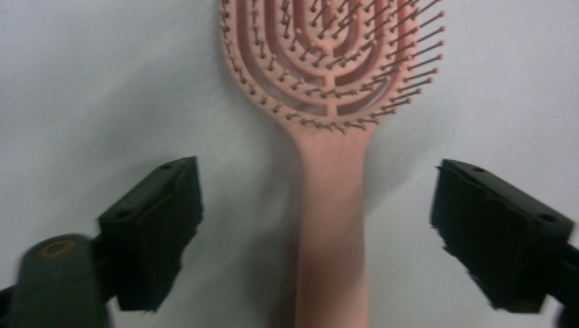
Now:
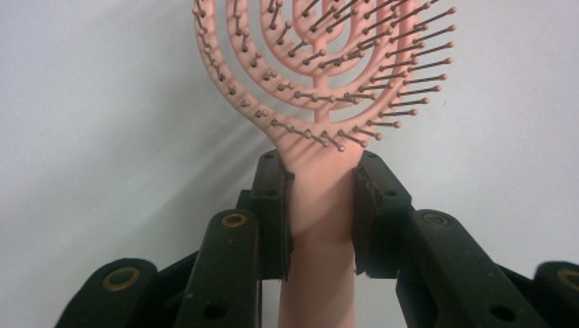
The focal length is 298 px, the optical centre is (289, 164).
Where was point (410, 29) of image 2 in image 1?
moved
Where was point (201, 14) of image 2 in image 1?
moved
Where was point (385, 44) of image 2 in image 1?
moved
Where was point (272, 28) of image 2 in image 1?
moved
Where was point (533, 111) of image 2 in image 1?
out of view
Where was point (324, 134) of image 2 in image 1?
moved
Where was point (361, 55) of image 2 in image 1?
moved
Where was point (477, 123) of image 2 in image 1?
out of view
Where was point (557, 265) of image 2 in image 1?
on the gripper
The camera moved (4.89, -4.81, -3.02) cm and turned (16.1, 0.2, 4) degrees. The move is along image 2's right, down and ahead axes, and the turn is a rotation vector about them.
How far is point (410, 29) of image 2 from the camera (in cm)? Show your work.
Same point in image 1: it moved, so can't triangulate
Depth ≈ 8.3 cm
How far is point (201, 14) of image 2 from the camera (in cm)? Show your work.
Same point in image 1: it moved, so can't triangulate
Depth ≈ 7.5 cm
